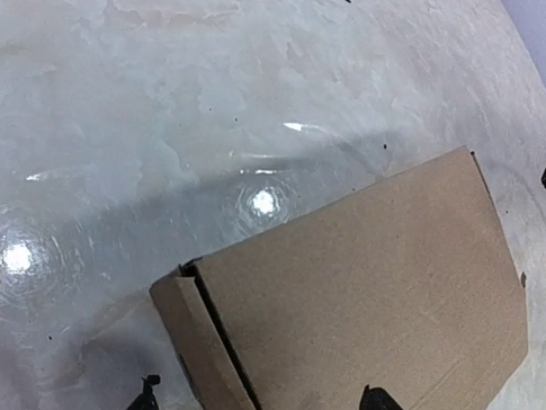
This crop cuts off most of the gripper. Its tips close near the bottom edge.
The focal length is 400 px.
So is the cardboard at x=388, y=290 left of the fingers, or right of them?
right
